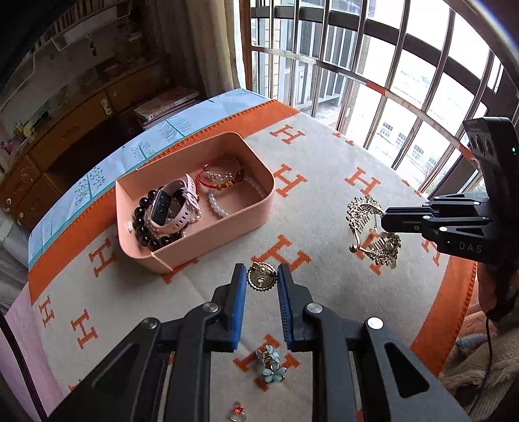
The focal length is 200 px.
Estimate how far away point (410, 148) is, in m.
0.422
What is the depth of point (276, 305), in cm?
18.1
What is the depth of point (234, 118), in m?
0.344
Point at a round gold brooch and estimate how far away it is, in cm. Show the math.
Pixel: (261, 276)
Endpoints: (259, 291), (264, 262)
Size in pixels = √((264 - 259)² + (291 - 262)²) = 29 px
Physical size ≈ 1.9 cm
Distance from the camera = focal length × physical size / size in pixels = 200 × 1.9 / 29 = 13.1 cm
